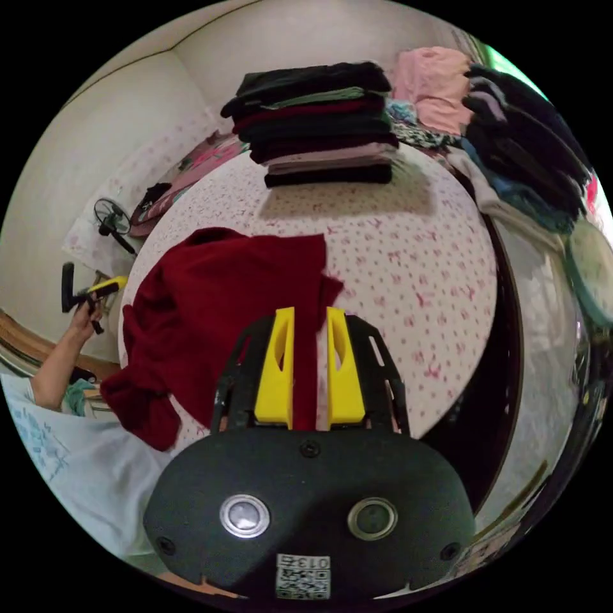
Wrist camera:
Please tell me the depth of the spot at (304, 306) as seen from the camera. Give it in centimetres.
29.2

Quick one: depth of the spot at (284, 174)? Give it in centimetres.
42.8

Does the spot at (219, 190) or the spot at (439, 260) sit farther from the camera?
spot at (219, 190)

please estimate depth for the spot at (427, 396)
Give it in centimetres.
21.1

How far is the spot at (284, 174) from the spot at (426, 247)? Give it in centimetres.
42.6

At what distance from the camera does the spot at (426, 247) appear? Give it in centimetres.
28.8

